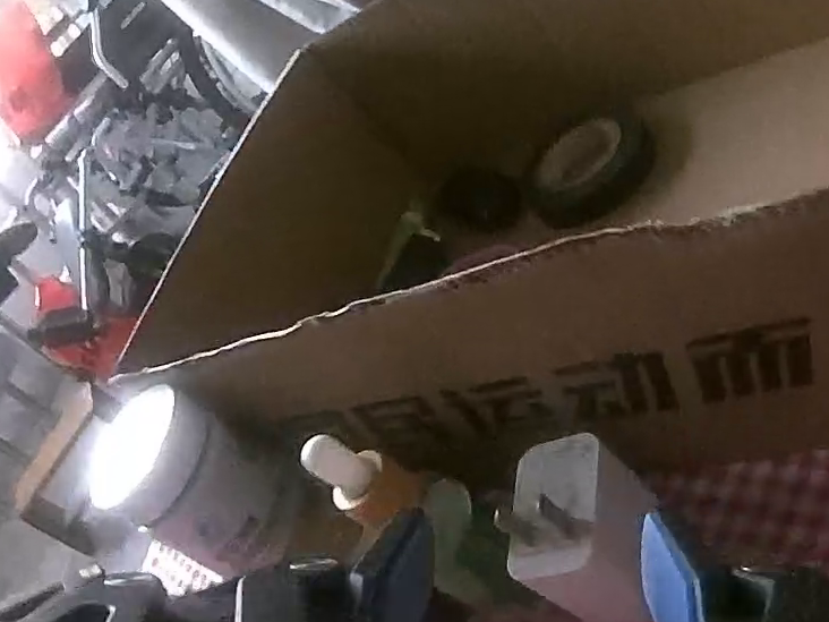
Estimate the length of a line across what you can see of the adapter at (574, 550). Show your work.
Physical span ≈ 4.9 cm
Edges: (571, 614), (581, 435)
Span in the image = √((581 - 571)² + (614 - 435)²) = 179 px
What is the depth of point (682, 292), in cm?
17.6
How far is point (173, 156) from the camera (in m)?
1.665
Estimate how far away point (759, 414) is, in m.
0.215
